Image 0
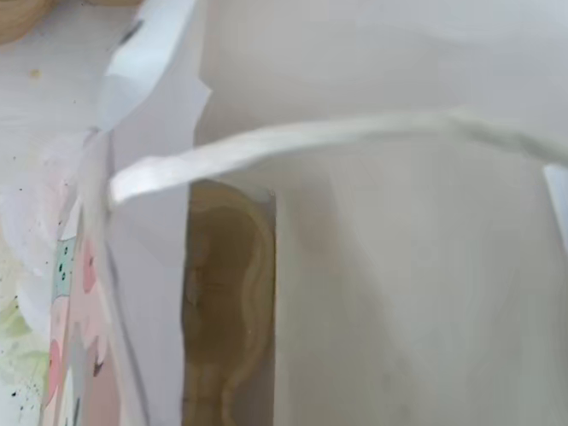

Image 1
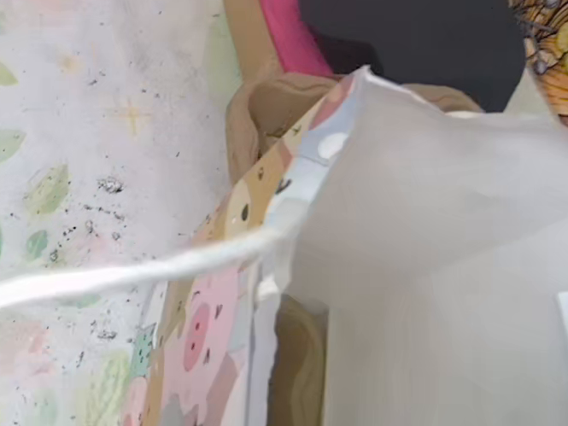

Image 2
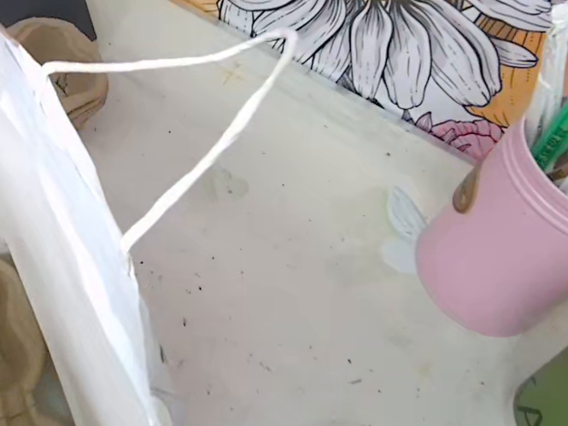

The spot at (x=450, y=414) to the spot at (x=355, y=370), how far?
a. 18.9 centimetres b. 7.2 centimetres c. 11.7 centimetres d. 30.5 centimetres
b
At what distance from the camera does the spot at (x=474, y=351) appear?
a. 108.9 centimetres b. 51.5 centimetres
b
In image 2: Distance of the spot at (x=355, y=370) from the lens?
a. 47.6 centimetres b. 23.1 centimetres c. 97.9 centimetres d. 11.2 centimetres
a
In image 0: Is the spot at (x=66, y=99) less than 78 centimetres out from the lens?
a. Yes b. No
a
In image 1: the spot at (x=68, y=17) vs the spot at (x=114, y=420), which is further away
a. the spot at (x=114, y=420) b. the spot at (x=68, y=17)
b
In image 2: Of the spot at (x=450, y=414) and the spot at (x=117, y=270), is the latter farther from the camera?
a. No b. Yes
a
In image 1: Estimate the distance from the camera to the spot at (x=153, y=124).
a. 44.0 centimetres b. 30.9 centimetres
a
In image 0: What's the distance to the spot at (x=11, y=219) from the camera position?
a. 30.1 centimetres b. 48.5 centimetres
a
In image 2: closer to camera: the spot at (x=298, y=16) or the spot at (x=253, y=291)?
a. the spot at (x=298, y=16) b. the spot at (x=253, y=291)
b
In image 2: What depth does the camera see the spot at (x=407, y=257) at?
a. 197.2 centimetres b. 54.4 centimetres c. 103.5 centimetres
b
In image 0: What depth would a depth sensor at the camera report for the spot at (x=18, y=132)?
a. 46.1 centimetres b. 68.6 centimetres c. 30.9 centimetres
c
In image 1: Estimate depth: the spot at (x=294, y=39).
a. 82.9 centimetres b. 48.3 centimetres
b
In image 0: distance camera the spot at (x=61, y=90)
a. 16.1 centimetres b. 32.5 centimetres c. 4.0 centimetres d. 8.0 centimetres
b
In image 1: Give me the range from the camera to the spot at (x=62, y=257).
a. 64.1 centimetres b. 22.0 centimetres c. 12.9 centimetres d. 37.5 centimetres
d
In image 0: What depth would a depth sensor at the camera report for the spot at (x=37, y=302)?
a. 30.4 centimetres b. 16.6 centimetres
a
